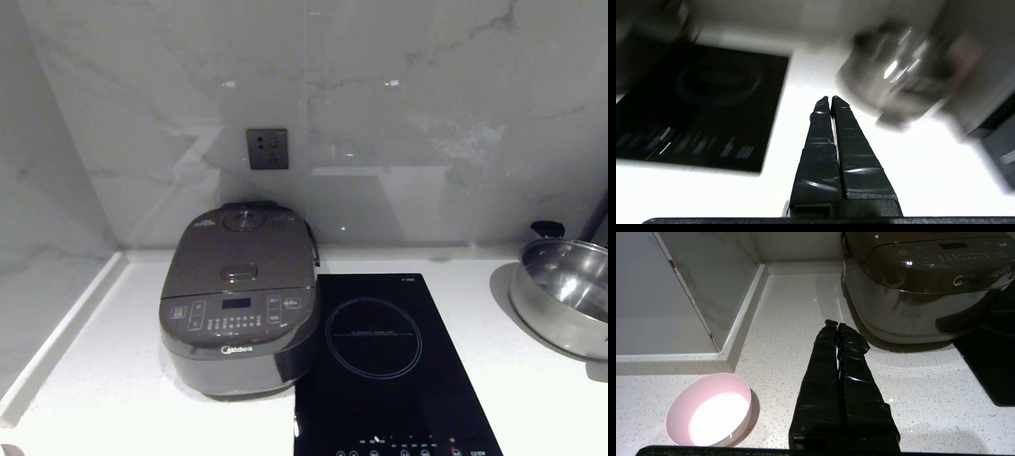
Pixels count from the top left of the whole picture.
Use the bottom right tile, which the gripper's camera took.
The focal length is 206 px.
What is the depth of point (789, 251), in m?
0.603
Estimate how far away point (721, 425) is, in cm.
30.7
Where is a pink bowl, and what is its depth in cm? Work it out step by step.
Pixel: (709, 410)
Edge pixels: (669, 408), (751, 410)
Apparent size = √((751 - 669)² + (410 - 408)²) = 82 px
True size ≈ 11.7 cm
Distance = focal length · true size / apparent size = 206 · 11.7 / 82 = 29.4 cm
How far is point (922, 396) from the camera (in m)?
0.340
